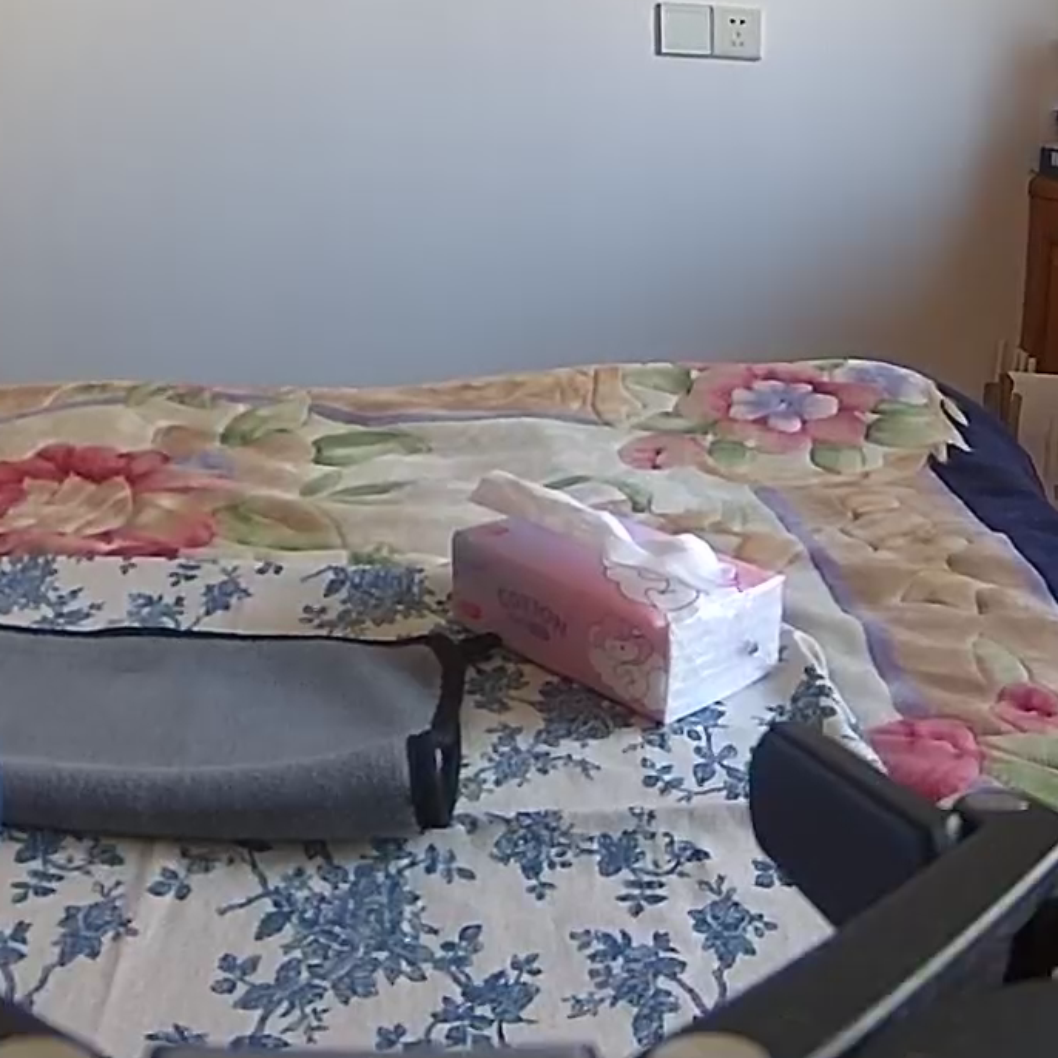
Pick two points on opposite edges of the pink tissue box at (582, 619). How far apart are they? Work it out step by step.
Real size ≈ 17.7 cm
Edge pixels: (452, 595), (779, 657)
Size in pixels = √((779 - 452)² + (657 - 595)²) = 333 px
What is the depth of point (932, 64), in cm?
164.6
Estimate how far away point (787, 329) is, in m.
1.800
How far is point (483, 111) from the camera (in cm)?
173.5
